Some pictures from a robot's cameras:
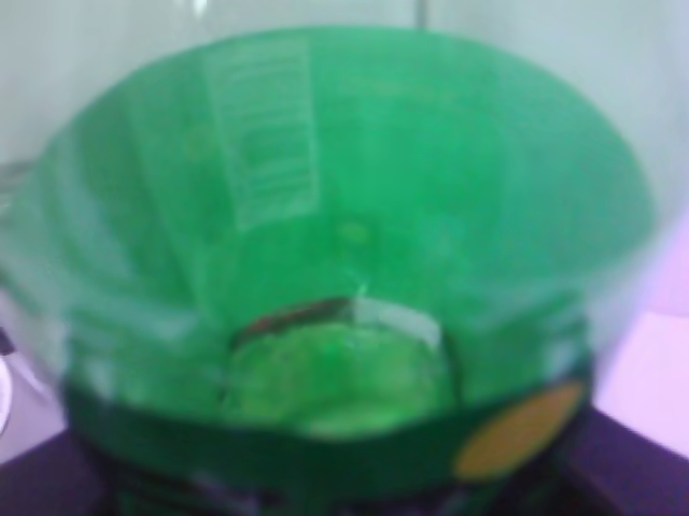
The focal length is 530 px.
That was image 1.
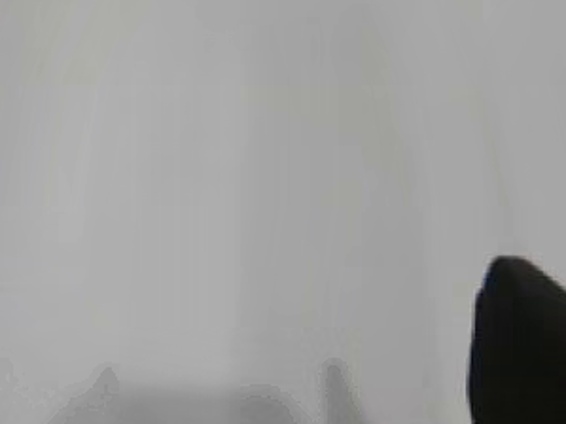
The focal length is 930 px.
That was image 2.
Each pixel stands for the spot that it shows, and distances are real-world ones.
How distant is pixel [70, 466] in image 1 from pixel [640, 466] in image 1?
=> approx. 6.8 centimetres
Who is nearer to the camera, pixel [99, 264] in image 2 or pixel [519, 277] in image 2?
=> pixel [519, 277] in image 2
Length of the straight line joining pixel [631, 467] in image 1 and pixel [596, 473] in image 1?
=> approx. 0.5 centimetres
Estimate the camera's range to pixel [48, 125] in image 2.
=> approx. 33.3 centimetres
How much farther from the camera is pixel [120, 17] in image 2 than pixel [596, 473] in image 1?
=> 29.9 centimetres
